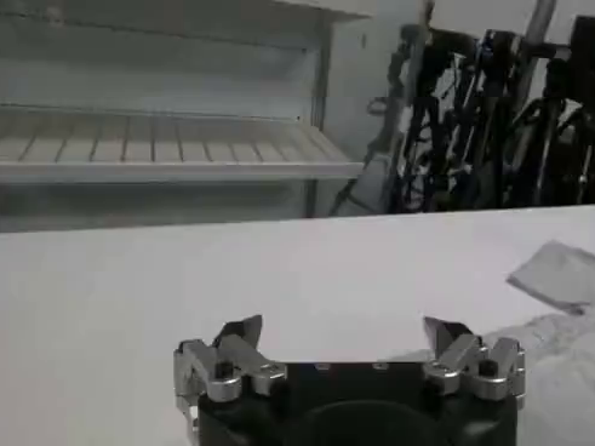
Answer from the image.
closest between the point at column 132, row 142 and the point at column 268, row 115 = the point at column 132, row 142
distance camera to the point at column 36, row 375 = 30.2 cm
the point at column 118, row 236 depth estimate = 46.5 cm
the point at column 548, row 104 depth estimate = 130.0 cm
